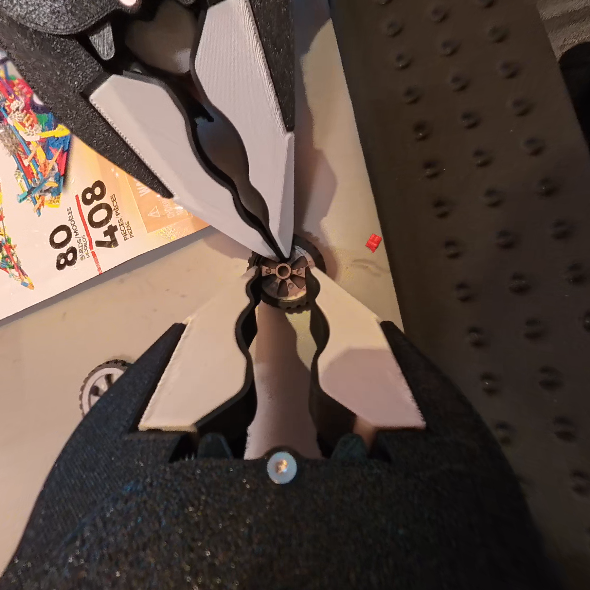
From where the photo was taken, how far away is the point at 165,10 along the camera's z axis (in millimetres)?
91

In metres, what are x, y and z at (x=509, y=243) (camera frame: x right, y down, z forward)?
(0.101, -0.024, 0.129)

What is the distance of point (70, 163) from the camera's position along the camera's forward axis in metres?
0.18

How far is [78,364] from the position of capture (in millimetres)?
174

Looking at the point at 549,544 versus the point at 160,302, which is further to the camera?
the point at 160,302

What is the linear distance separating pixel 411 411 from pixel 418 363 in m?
0.02

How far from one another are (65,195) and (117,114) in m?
0.13

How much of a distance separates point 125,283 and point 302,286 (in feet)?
0.40

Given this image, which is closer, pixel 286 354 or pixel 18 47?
pixel 18 47

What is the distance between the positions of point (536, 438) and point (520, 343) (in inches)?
1.61

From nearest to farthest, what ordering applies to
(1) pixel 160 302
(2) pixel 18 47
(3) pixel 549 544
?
(2) pixel 18 47 < (3) pixel 549 544 < (1) pixel 160 302

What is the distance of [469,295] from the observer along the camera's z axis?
12.9 centimetres

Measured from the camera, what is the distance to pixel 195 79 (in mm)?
93

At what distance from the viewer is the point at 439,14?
148 millimetres

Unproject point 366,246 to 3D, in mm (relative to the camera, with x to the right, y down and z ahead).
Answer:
(42, -28, 158)

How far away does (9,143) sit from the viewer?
0.20 m

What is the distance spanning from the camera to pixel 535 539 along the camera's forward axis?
0.366 feet

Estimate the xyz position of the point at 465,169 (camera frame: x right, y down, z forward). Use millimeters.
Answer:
(85, -62, 136)

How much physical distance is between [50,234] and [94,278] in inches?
1.76

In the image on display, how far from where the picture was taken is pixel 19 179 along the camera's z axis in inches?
7.63

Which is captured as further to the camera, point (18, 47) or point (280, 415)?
point (280, 415)

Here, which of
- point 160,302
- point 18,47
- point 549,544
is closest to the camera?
point 18,47

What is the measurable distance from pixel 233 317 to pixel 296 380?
2.95 inches
